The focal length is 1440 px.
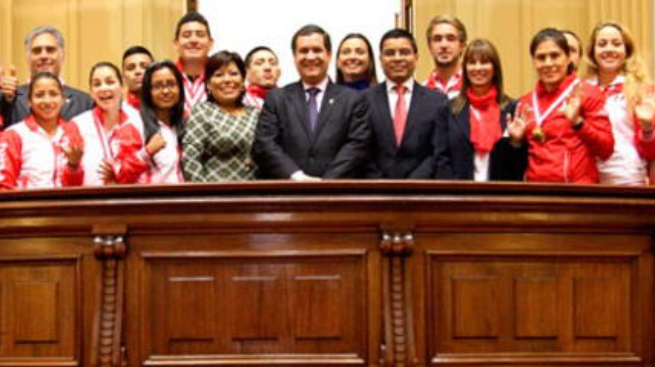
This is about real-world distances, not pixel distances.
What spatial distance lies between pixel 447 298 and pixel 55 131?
2.29 meters

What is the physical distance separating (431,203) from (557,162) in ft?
3.80

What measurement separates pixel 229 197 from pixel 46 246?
78 cm

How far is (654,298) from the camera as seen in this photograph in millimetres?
5919

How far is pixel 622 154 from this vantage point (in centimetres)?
683

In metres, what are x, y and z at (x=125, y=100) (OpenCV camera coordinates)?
(-1.05, -0.43, 7.47)

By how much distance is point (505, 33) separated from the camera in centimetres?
1142

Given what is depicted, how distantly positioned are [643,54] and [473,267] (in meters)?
5.51

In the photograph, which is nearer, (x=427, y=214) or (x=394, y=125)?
(x=427, y=214)

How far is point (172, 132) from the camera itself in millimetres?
6906

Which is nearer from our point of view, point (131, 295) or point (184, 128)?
point (131, 295)

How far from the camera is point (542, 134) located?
665 cm

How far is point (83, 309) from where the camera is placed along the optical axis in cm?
578

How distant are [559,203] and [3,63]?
6579 millimetres

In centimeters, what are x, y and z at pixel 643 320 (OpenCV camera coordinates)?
(129, 56, 590)

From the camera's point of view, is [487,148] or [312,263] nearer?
[312,263]

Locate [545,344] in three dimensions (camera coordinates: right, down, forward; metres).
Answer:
(0.88, 0.65, 5.80)

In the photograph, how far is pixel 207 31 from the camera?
7.73m

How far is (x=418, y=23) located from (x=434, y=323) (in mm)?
6217

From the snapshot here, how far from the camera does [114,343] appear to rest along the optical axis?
5687 millimetres

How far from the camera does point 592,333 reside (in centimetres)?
585
